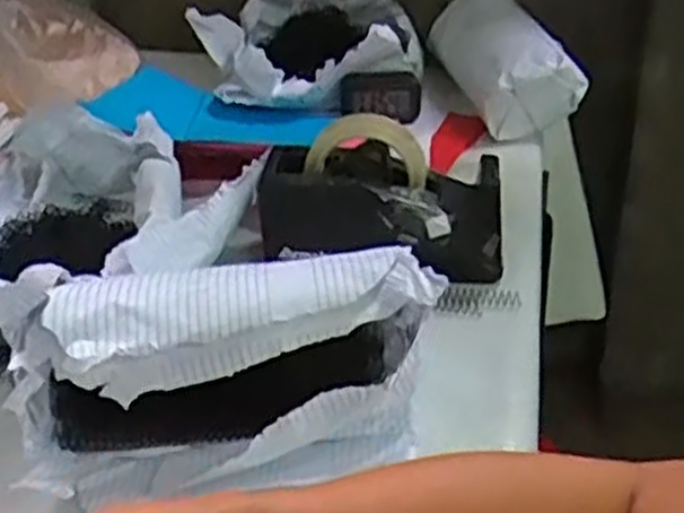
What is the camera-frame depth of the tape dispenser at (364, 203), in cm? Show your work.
Opposite edges: (258, 192), (501, 223)
Actual size across the line of sight ≈ 20.6 cm
Size in pixels = sqrt((501 - 258)^2 + (223 - 192)^2) = 245 px
Focal length ≈ 880 px
Distance from the camera = focal length * actual size / size in pixels = 880 * 20.6 / 245 = 74.0 cm
